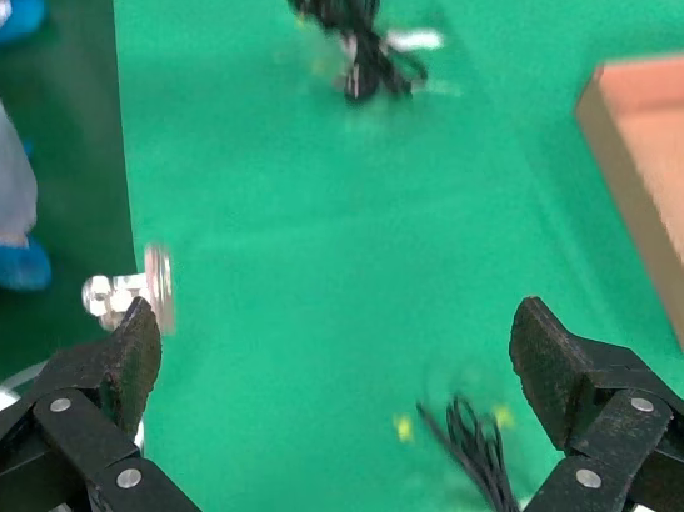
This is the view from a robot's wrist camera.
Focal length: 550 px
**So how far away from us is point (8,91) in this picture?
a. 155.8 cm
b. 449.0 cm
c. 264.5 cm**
a

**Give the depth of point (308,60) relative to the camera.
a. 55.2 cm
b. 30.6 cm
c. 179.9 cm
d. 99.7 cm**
a

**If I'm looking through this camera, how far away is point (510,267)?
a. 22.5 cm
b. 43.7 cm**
b

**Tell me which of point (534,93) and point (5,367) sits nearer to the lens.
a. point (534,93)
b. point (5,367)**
a

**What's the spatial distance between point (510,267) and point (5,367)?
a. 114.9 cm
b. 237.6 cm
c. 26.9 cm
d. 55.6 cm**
a

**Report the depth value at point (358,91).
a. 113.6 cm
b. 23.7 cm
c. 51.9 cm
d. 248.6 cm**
c

